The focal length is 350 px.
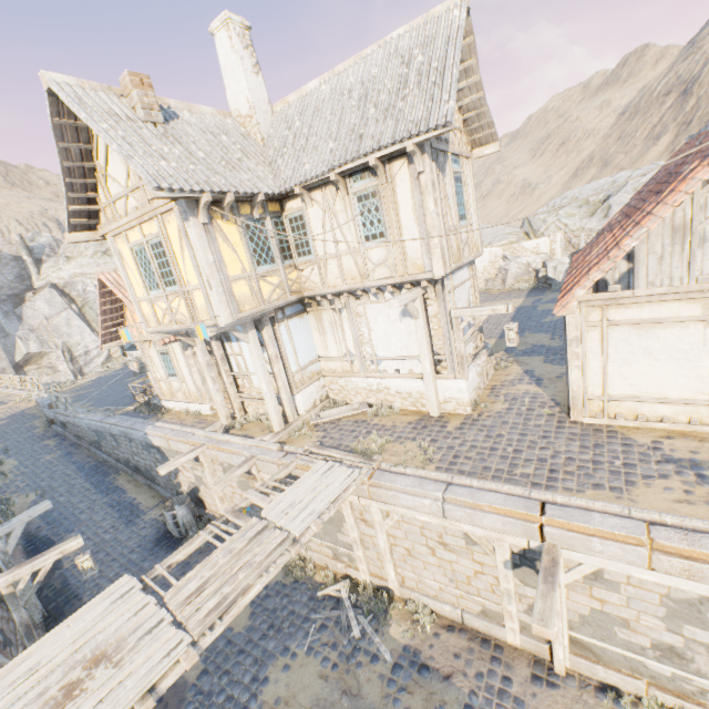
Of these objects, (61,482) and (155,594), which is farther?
(61,482)

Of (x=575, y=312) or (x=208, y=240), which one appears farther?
(x=208, y=240)

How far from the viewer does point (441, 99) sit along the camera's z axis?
743 cm

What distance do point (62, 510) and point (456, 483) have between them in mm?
16510

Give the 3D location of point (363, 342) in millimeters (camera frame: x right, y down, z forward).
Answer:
(303, -374, 11398)

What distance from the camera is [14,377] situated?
2858 centimetres

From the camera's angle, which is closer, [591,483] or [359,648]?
[591,483]

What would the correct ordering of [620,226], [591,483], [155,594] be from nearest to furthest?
[591,483]
[620,226]
[155,594]

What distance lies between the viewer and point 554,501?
6.45 m

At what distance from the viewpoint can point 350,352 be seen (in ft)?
38.8

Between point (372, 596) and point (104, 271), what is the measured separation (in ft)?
46.1

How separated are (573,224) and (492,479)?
74.2 ft

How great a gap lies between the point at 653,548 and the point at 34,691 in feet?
29.8

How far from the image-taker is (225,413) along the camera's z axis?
12586 millimetres

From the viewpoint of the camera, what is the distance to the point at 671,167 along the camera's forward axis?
851 cm

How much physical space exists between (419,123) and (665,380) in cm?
750

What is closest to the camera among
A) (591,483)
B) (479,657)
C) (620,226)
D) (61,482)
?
(591,483)

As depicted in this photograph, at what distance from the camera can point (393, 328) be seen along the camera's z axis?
10617 mm

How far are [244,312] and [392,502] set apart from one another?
19.4 feet

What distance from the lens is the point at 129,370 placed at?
27000 millimetres

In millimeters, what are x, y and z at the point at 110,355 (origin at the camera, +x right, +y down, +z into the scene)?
(-28575, 65, 41469)

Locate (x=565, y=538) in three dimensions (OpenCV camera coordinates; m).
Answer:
(3.49, 3.05, 5.86)

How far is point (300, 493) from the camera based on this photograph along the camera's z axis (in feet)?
25.9
